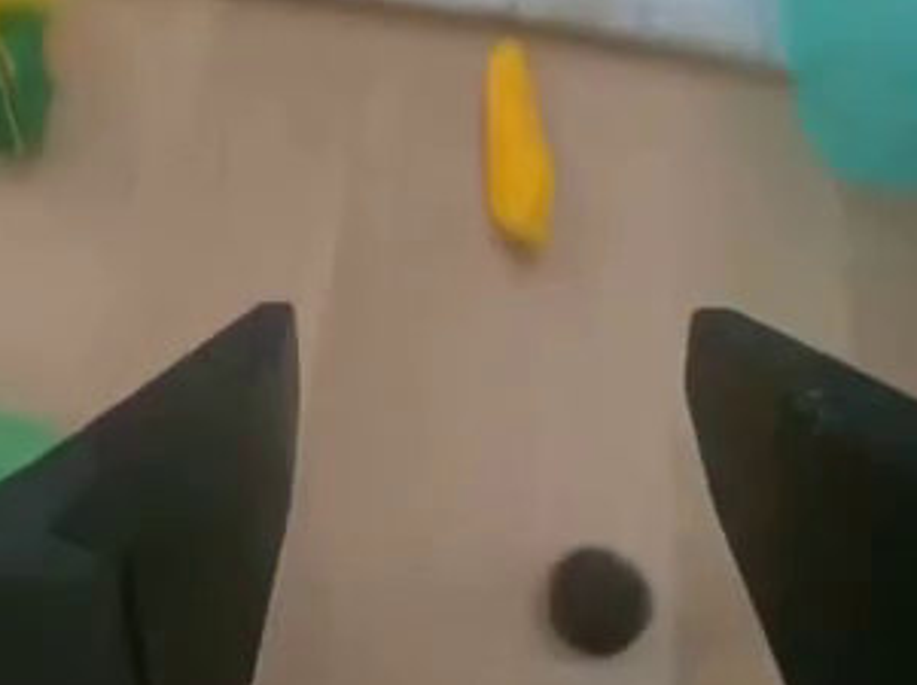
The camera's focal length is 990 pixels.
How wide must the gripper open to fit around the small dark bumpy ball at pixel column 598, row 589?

2.4 cm

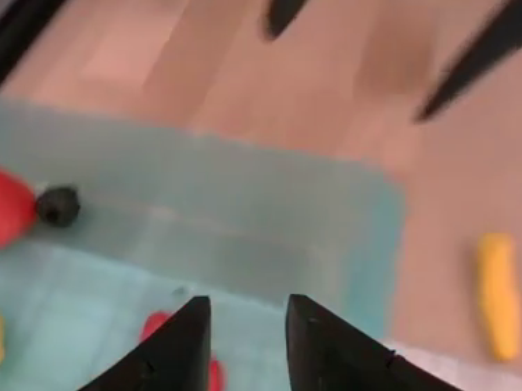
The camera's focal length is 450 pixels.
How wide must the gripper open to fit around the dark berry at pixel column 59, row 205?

2.3 cm

